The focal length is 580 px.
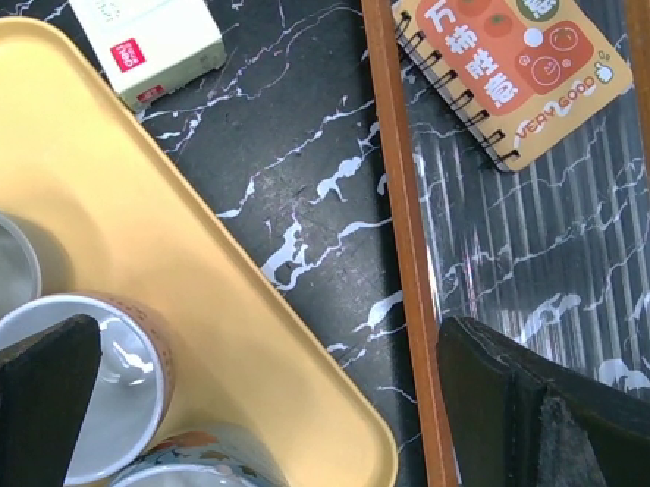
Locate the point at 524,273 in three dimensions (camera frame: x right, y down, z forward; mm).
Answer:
(105, 16, 308)

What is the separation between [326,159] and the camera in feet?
0.98

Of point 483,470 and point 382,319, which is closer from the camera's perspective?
point 483,470

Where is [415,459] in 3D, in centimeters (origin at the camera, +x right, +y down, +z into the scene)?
(4.7, 11.3, 30.0)

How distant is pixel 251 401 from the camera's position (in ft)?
0.95

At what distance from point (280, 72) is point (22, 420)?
23.3 centimetres

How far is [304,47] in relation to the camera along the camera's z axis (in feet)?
0.98

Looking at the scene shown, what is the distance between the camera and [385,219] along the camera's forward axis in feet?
0.99

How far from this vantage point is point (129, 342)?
10.81 inches

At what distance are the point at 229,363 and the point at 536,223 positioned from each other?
17.6 centimetres

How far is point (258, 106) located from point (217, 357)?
0.425 ft

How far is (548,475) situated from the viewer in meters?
0.09

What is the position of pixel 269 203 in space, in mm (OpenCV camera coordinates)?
(-29, -21, 296)

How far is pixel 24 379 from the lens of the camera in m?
0.10

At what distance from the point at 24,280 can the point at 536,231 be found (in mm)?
261

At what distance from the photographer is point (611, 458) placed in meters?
0.07

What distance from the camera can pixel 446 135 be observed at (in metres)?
0.30

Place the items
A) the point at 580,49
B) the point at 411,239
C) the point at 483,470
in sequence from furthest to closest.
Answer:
the point at 580,49 → the point at 411,239 → the point at 483,470

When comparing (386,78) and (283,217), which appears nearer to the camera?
(386,78)

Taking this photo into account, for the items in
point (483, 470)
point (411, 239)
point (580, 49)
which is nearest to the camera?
point (483, 470)

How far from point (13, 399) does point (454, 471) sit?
0.23 metres

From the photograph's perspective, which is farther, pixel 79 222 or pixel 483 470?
pixel 79 222

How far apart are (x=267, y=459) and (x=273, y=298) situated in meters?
0.08
